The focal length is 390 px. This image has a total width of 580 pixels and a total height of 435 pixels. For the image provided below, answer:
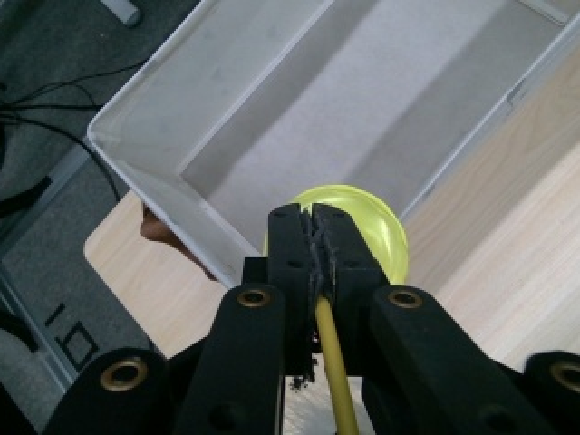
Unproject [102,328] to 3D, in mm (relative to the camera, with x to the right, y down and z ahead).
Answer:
(-602, 357, 1229)

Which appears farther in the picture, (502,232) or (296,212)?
(502,232)

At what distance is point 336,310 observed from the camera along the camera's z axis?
0.087 meters

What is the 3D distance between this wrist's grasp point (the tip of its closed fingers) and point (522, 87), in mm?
287

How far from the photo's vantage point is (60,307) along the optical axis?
1.269 meters

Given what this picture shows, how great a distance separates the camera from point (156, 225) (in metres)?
0.352

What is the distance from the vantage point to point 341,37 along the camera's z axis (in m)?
0.525

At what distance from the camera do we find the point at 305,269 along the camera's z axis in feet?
0.286

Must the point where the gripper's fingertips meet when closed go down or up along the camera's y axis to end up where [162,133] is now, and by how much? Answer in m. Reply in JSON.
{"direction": "up", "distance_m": 0.108}

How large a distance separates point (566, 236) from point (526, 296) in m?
0.080

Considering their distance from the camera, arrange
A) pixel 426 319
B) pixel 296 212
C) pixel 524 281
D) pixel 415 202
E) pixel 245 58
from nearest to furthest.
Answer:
pixel 426 319
pixel 296 212
pixel 415 202
pixel 524 281
pixel 245 58

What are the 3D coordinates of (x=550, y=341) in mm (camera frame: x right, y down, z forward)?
(285, 136, 442)

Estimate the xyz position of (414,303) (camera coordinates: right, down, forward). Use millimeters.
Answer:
(23, 16, 74)

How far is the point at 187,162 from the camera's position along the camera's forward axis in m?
0.543

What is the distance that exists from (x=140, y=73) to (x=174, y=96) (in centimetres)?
6.8

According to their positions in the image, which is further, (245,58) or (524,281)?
(245,58)

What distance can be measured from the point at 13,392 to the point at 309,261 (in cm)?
160.5

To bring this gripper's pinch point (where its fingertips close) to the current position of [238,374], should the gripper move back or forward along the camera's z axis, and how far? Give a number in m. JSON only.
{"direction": "back", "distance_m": 0.058}

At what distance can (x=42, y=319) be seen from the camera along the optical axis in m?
1.277

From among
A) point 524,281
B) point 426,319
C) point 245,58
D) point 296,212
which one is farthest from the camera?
point 245,58

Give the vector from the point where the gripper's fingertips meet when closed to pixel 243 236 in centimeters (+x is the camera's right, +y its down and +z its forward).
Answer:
(-6.6, 1.8, 40.7)

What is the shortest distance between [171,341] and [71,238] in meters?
0.963

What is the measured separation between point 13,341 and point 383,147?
1417mm

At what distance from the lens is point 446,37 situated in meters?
0.499

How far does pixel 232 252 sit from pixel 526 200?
342 millimetres

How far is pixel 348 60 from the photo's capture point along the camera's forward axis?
0.520 m
